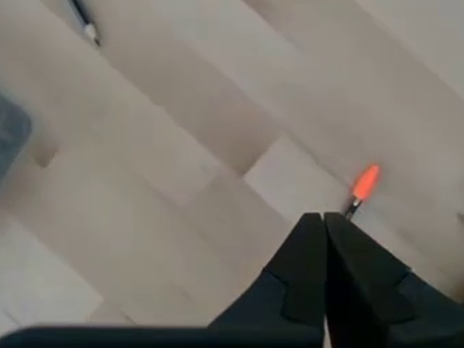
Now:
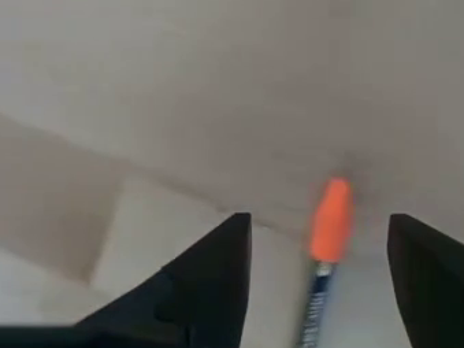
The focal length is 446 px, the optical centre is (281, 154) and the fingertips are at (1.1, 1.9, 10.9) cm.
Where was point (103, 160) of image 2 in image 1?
[272, 121]
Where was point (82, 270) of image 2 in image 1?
[240, 169]
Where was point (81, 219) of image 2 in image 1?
[245, 142]
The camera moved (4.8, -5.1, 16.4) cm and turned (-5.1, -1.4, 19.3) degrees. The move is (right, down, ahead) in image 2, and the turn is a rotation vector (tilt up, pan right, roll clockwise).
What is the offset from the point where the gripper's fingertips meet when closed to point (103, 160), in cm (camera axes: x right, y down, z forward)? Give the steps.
In image 1: (272, 121)
Lens distortion: small
Corrected for the turn = (272, 121) rotated by (5.1, 1.4, -19.3) degrees = (265, 85)
Shift in x = 265 − 103 = 162 px
Pixels from centre = 265 − 281 = -16 px
Depth = (focal length × move right − pixels from centre × move ahead) ÷ shift = (446 × 4.8 − (-16) × 16.4) ÷ 162 = (2140.8 − (-262.4)) ÷ 162 = 2403.2 ÷ 162 = 14.8 cm
Right of the camera = (x − centre x) × depth ÷ focal length = (103 − 281) × 14.8 ÷ 446 = -5.9 cm
Down from the camera = (y − centre y) × depth ÷ focal length = (160 − 154) × 14.8 ÷ 446 = 0.2 cm
From the fingertips = (right, down, depth) − fingertips = (-5.9, 0.2, 14.8) − (1.1, 1.9, 10.9) = (-7.0, -1.7, 3.9) cm
Would the fingertips close on that exact spot? no
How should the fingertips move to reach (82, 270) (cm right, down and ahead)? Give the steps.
In image 1: (240, 169)
Lens distortion: small
Corrected for the turn = (240, 169) rotated by (5.1, 1.4, -19.3) degrees = (251, 141)
Shift in x = 251 − 82 = 169 px
Pixels from centre = 251 − 281 = -30 px
Depth = (focal length × move right − pixels from centre × move ahead) ÷ shift = (446 × 4.8 − (-30) × 16.4) ÷ 169 = (2140.8 − (-492)) ÷ 169 = 2632.8 ÷ 169 = 15.6 cm
Right of the camera = (x − centre x) × depth ÷ focal length = (82 − 281) × 15.6 ÷ 446 = -7.0 cm
Down from the camera = (y − centre y) × depth ÷ focal length = (270 − 154) × 15.6 ÷ 446 = 4.1 cm
From the fingertips = (right, down, depth) − fingertips = (-7.0, 4.1, 15.6) − (1.1, 1.9, 10.9) = (-8.1, 2.2, 4.7) cm
Would the fingertips close on that exact spot? no
